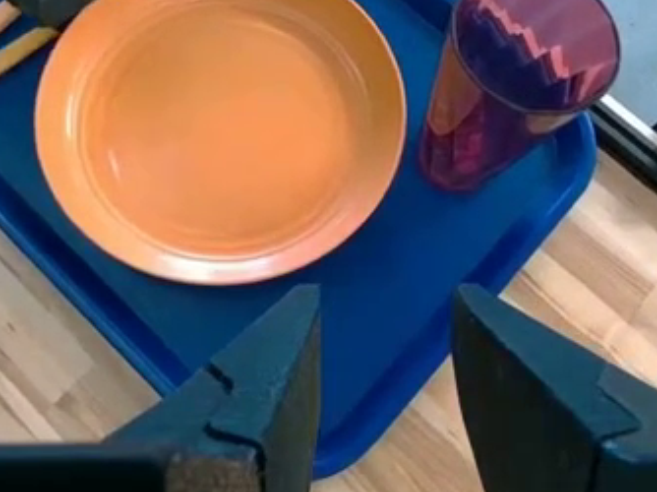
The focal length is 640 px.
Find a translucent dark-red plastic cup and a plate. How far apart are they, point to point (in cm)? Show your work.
Translucent dark-red plastic cup: at (528, 61), depth ≈ 32.8 cm
Plate: at (223, 117), depth ≈ 46.2 cm
Offset across the image ≈ 18.0 cm
Depth offset = 46.2 - 32.8 = 13.4 cm
Distance = sqrt(offset across the image^2 + depth offset^2) = sqrt(18.0^2 + 13.4^2) = 22.4 cm
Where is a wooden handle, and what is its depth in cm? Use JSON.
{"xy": [2, 60], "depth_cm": 46.6}
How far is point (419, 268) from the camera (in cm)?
44.6
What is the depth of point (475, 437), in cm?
9.3
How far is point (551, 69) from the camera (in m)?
0.327
